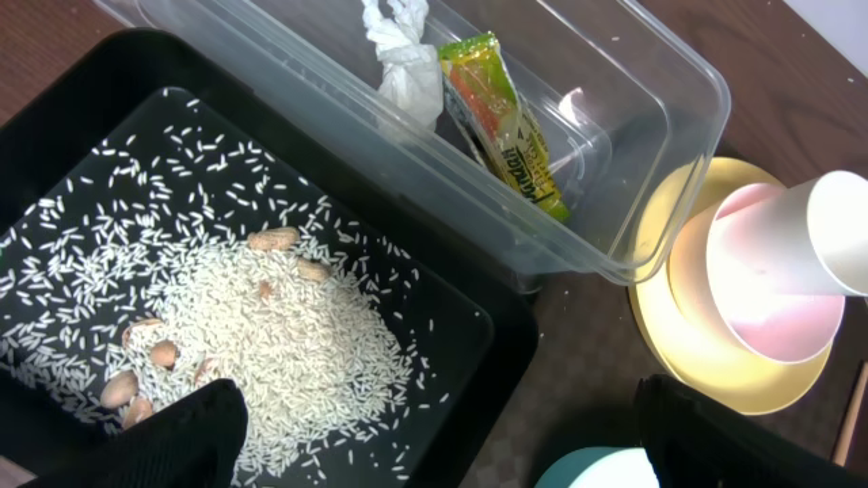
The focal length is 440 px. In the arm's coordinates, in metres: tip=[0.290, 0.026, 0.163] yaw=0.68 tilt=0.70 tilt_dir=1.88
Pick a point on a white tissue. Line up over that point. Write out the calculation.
White tissue: pixel (411, 87)
Spot straight below the gripper: (350, 354)
Gap right in the image ~ 0.025 m
Gap up in the image ~ 0.152 m
Image right, in the arm's axes = (cos(yaw), sin(yaw)) = (cos(0.68), sin(0.68)) = (0.778, 0.629)
Image up, in the arm's axes = (-sin(yaw), cos(yaw)) = (-0.629, 0.778)
Move = gap right * image right + gap up * image up = 0.025 * (0.778, 0.629) + 0.152 * (-0.629, 0.778) = (-0.076, 0.134) m
Goal = tip + move = (0.290, 0.026) + (-0.076, 0.134) = (0.214, 0.160) m
Length of the move = sqrt((-0.076)**2 + 0.134**2) = 0.154 m
Lined up already (within 0.02 m)? 0.154 >= 0.02, so no
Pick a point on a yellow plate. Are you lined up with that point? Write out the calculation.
Yellow plate: pixel (757, 385)
Spot straight below the gripper: (350, 354)
Gap right in the image ~ 0.289 m
Gap up in the image ~ -0.024 m
Image right, in the arm's axes = (cos(yaw), sin(yaw)) = (cos(0.68), sin(0.68)) = (0.778, 0.629)
Image up, in the arm's axes = (-sin(yaw), cos(yaw)) = (-0.629, 0.778)
Move = gap right * image right + gap up * image up = 0.289 * (0.778, 0.629) + (-0.024) * (-0.629, 0.778) = (0.240, 0.163) m
Goal = tip + move = (0.290, 0.026) + (0.240, 0.163) = (0.530, 0.189) m
Length of the move = sqrt(0.240**2 + 0.163**2) = 0.290 m
Lined up (within 0.02 m)? 0.290 >= 0.02, so no
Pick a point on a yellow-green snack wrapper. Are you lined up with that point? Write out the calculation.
Yellow-green snack wrapper: pixel (486, 107)
Spot straight below the gripper: (350, 354)
Gap right in the image ~ 0.076 m
Gap up in the image ~ 0.152 m
Image right, in the arm's axes = (cos(yaw), sin(yaw)) = (cos(0.68), sin(0.68)) = (0.778, 0.629)
Image up, in the arm's axes = (-sin(yaw), cos(yaw)) = (-0.629, 0.778)
Move = gap right * image right + gap up * image up = 0.076 * (0.778, 0.629) + 0.152 * (-0.629, 0.778) = (-0.036, 0.166) m
Goal = tip + move = (0.290, 0.026) + (-0.036, 0.166) = (0.254, 0.192) m
Length of the move = sqrt((-0.036)**2 + 0.166**2) = 0.170 m
Lined up (within 0.02 m)? 0.170 >= 0.02, so no
